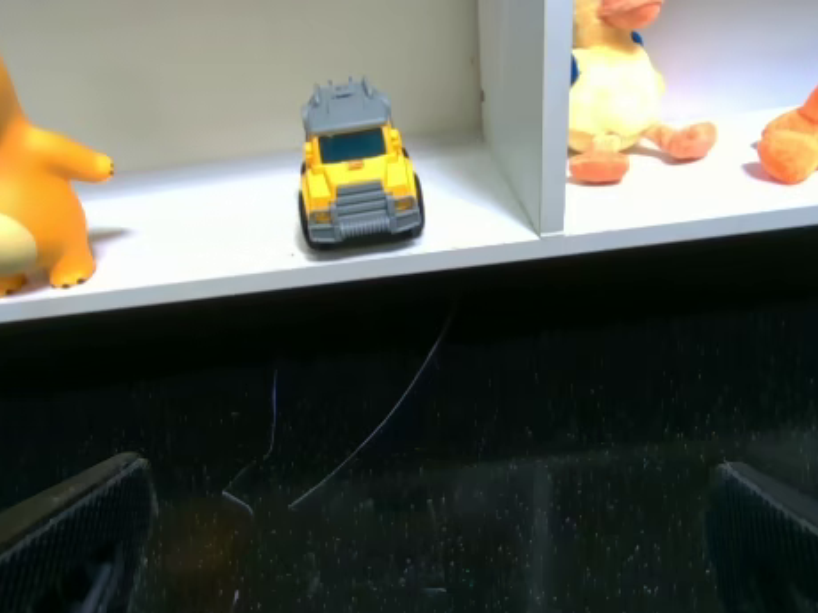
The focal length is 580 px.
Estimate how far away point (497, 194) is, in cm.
33.5
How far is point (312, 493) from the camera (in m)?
0.299
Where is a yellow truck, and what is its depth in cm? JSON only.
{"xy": [360, 185], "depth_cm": 27.9}
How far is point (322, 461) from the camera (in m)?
0.318
